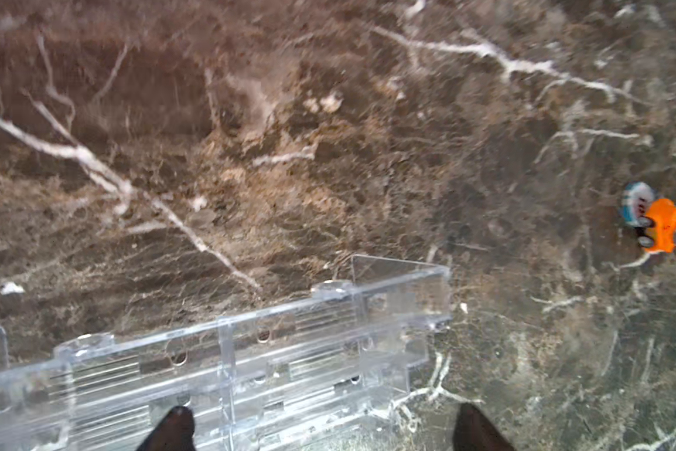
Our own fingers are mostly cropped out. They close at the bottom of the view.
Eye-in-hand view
- side-to-side offset of the small orange toy at (661, 220) from fingertips
- About 31.0 centimetres right.
- If the gripper moves 10 centimetres in the direction it points, is it still short of the small orange toy at (661, 220), or not? Answer yes or no.
- Yes.
